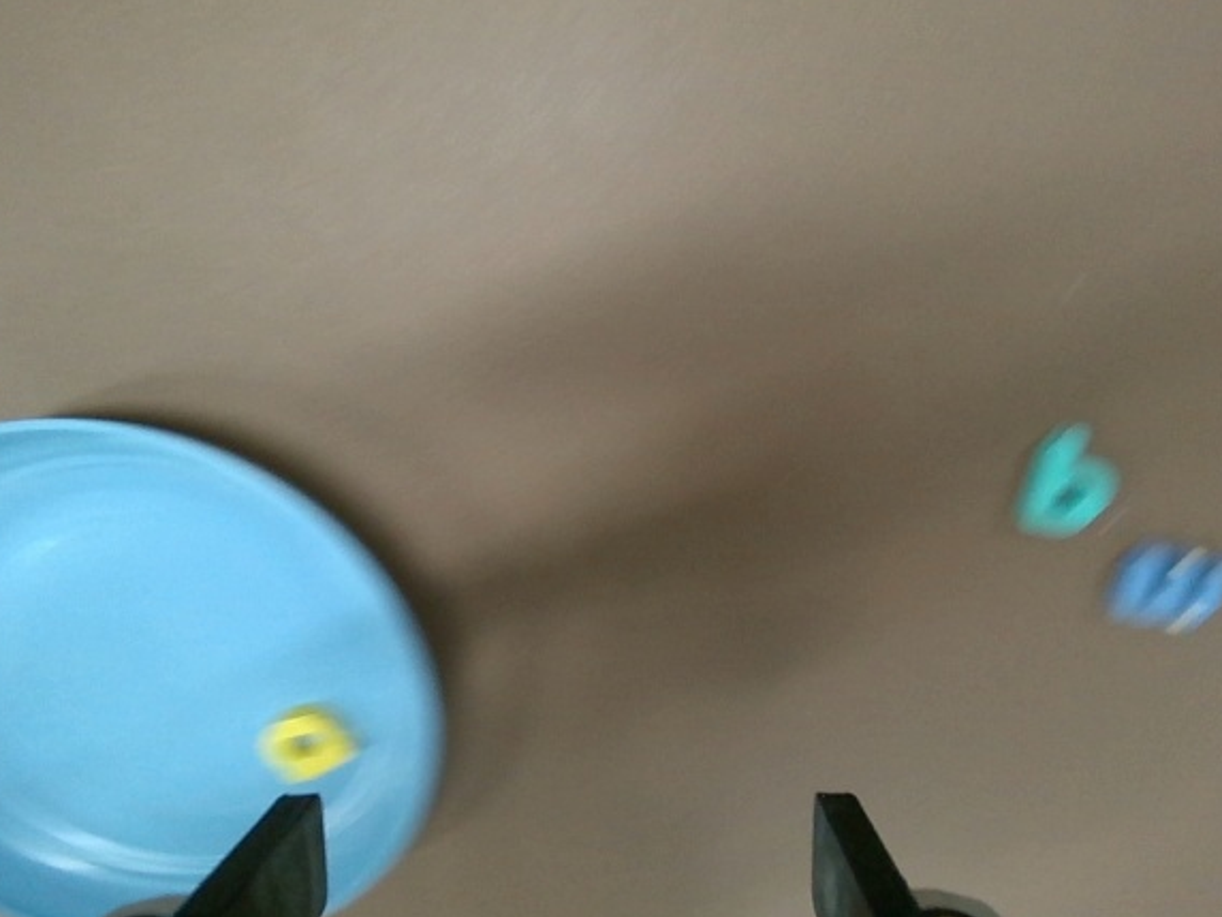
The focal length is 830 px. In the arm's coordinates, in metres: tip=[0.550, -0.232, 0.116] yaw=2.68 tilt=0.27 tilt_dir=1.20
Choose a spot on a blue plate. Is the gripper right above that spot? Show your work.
Blue plate: at (144, 597)
Going straight down, the gripper lands at: (582, 556)
Error right in the picture: about -0.144 m
Error up in the picture: about -0.006 m
Picture right, in the arm's axes = (cos(yaw), sin(yaw)) = (cos(2.68), sin(2.68)) = (-0.895, 0.445)
Picture up, in the arm's axes = (-sin(yaw), cos(yaw)) = (-0.445, -0.895)
Move = error right * picture right + error up * picture up = -0.144 * (-0.895, 0.445) + (-0.006) * (-0.445, -0.895) = (0.132, -0.059) m
Target = tip + move = (0.550, -0.232) + (0.132, -0.059) = (0.682, -0.291) m
Length of the move = sqrt(0.132^2 + (-0.059)^2) = 0.145 m
Lined up (within 0.02 m)? 0.145 >= 0.02, so no
